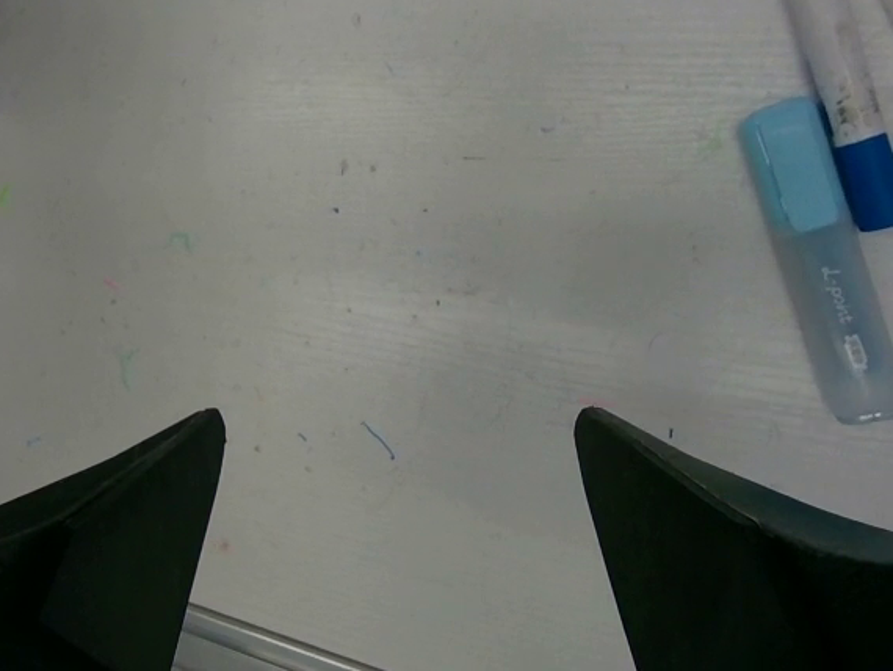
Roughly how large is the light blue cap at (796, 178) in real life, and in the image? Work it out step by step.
True size ≈ 4.5 cm
Opposite edges: (773, 105), (813, 229)
Size in the image = √((813 − 773)² + (229 − 105)²) = 130 px
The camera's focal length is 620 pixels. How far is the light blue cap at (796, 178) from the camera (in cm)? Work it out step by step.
Distance = focal length × true size ÷ size in the image = 620 × 4.5 ÷ 130 = 21.5 cm
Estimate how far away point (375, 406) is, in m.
0.306
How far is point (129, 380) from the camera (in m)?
0.366
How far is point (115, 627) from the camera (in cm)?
9.2
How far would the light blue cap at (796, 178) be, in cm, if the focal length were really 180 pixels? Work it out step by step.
Distance = focal length × true size ÷ size in the image = 180 × 4.5 ÷ 130 = 6.2 cm
